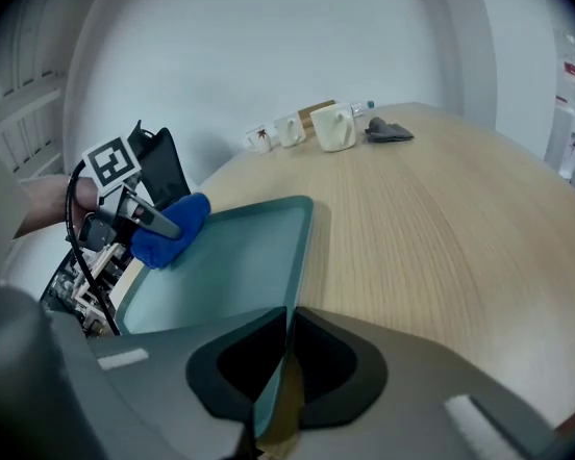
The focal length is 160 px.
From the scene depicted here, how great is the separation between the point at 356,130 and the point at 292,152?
0.641 ft

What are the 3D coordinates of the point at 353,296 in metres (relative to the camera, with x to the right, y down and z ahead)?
(0.048, 0.048, 0.102)

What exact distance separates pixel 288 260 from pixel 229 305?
2.83 inches

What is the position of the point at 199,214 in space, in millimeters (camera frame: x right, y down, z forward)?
(-161, -28, 266)

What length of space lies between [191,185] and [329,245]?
4.865 ft

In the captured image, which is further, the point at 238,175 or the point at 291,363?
the point at 238,175

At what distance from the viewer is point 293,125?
1.382 ft

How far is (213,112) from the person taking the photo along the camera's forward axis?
2.606 feet

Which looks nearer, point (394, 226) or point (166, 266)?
point (394, 226)

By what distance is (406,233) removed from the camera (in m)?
0.117

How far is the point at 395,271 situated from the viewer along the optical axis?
0.100 meters

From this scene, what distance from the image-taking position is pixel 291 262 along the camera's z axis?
5.77 inches

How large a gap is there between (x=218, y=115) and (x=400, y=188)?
1.082 m

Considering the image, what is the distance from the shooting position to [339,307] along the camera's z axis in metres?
0.101

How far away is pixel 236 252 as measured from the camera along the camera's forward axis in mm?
177

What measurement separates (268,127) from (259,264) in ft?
2.974

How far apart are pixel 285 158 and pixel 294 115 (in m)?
0.163

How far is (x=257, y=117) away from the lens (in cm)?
77.3

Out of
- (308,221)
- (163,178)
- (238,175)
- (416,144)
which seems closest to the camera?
(308,221)

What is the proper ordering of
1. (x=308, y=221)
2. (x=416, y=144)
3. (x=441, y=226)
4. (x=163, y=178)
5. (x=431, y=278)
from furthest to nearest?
(x=163, y=178) → (x=416, y=144) → (x=308, y=221) → (x=441, y=226) → (x=431, y=278)

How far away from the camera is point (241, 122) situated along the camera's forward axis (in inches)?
32.02

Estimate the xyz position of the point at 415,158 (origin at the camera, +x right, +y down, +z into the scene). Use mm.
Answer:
(196, -112, 187)

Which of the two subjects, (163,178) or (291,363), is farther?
(163,178)
